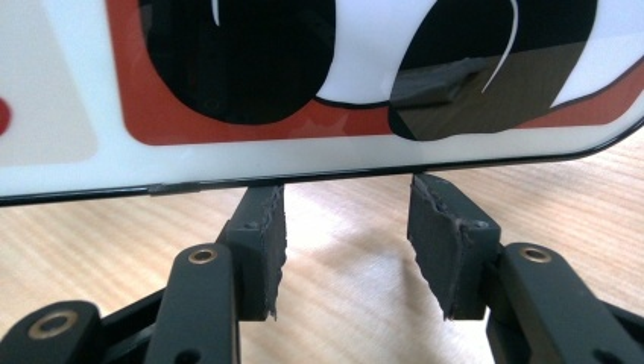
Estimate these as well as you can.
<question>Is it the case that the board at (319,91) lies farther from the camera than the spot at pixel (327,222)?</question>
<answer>no</answer>
